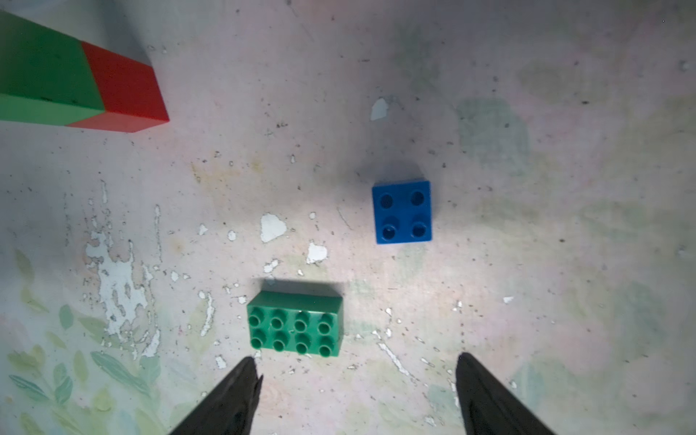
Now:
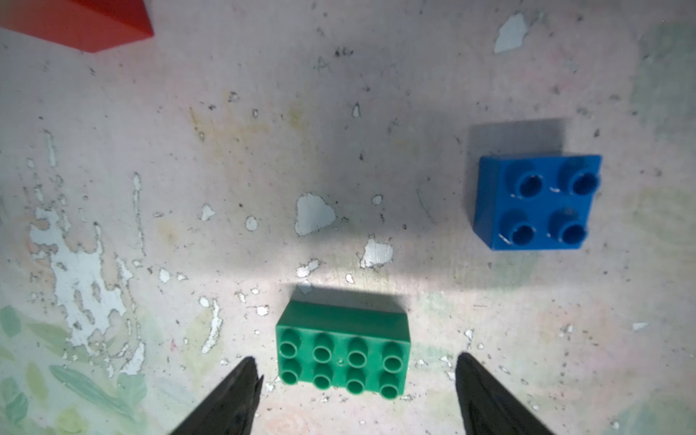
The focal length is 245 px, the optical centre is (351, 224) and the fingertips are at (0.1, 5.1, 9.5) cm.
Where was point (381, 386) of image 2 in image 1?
[319, 347]
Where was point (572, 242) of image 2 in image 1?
[419, 235]
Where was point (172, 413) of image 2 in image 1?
[179, 388]
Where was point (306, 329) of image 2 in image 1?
[267, 307]
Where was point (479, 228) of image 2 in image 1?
[376, 231]
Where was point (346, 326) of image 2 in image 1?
[295, 305]
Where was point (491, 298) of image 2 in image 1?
[399, 282]
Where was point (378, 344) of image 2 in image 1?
[316, 316]
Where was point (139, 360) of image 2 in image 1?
[155, 344]
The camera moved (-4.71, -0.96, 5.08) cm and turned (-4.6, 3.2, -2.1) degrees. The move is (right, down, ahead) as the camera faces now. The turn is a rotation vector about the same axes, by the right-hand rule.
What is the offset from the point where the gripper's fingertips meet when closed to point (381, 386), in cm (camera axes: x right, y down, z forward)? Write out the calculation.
In image 1: (319, 347)
Lens distortion: small
With the camera's turn undone = (319, 347) rotated by (4.6, -3.2, 2.1) degrees = (302, 323)
Parallax in x = 302 − 381 = -79 px
Pixels from centre = 302 − 351 = -49 px
Depth = (focal length × move right − pixels from centre × move ahead) ÷ parallax = (245 × (-4.71) − (-49) × 5.08) ÷ (-79) = (-1153.95 − (-248.92)) ÷ (-79) = -905.03 ÷ (-79) = 11.5 cm
Right of the camera ≈ 1.4 cm
Down from the camera ≈ 7.1 cm
Offset = (right, down, depth) − fingertips = (1.4, 7.1, 11.5) − (0.1, 5.1, 9.5) = (1.3, 2.0, 2.0) cm
Would closing now pinch that exact spot? no
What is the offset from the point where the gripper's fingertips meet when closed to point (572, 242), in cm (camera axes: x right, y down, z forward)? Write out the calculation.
In image 1: (419, 235)
Lens distortion: small
With the camera's turn undone = (419, 235) rotated by (4.6, -3.2, 2.1) degrees = (404, 218)
Parallax in x = 404 − 572 = -168 px
Pixels from centre = 404 − 351 = 53 px
Depth = (focal length × move right − pixels from centre × move ahead) ÷ parallax = (245 × (-4.71) − 53 × 5.08) ÷ (-168) = (-1153.95 − 269.24) ÷ (-168) = -1423.19 ÷ (-168) = 8.5 cm
Right of the camera = (x − centre x) × depth ÷ focal length = (572 − 351) × 8.5 ÷ 245 = 7.7 cm
Down from the camera = (y − centre y) × depth ÷ focal length = (242 − 224) × 8.5 ÷ 245 = 0.6 cm
Offset = (right, down, depth) − fingertips = (7.7, 0.6, 8.5) − (0.1, 5.1, 9.5) = (7.6, -4.5, -1.0) cm
Would closing now pinch that exact spot? no
